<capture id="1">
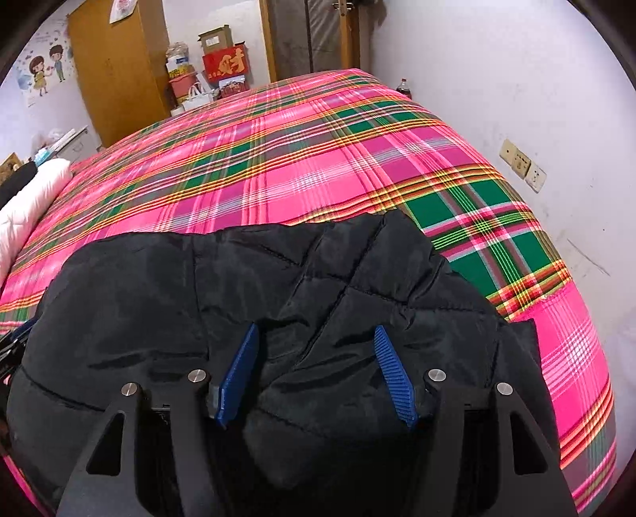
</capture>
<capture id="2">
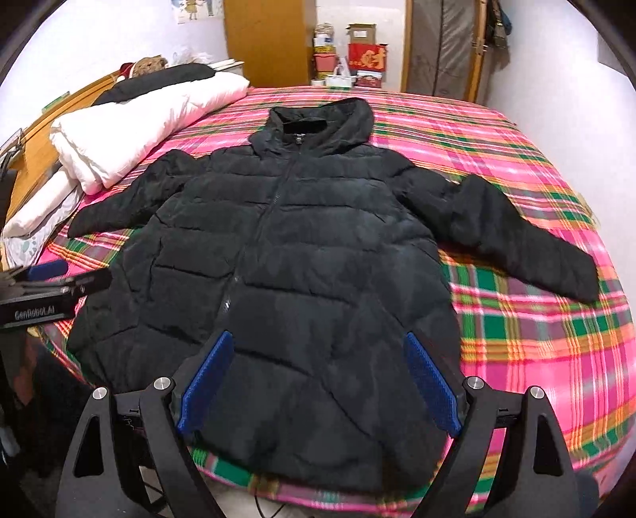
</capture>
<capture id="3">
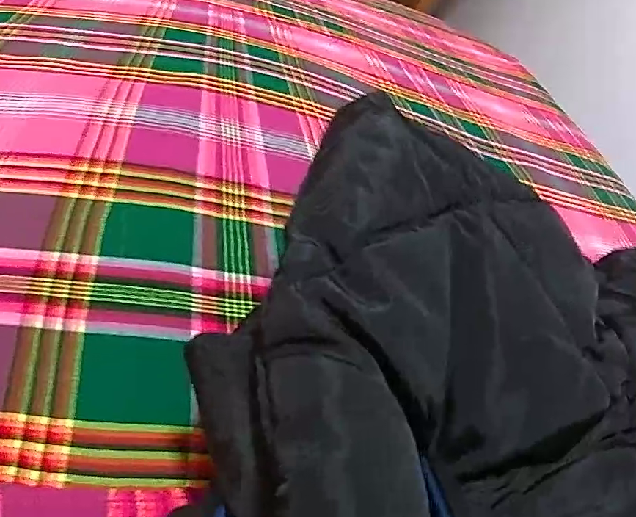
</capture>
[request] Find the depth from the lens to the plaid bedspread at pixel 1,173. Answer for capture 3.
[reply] Around 19.2 cm
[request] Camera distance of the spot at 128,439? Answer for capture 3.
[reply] Around 13.9 cm
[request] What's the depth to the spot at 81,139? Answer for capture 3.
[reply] Around 23.2 cm
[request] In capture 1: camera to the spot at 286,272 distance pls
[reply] Around 15.4 cm
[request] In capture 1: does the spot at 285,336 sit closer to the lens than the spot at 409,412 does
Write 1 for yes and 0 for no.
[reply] 0
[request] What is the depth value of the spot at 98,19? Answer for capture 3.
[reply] Around 36.1 cm
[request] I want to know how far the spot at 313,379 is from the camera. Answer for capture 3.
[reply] Around 10.2 cm
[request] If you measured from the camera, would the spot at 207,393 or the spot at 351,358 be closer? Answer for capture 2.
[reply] The spot at 207,393
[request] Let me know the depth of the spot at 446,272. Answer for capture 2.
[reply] Around 30.5 cm
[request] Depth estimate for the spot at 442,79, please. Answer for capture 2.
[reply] Around 197.6 cm
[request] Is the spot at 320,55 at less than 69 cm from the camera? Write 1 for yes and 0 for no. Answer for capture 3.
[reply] 1
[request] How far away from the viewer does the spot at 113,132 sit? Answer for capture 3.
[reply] Around 24.8 cm
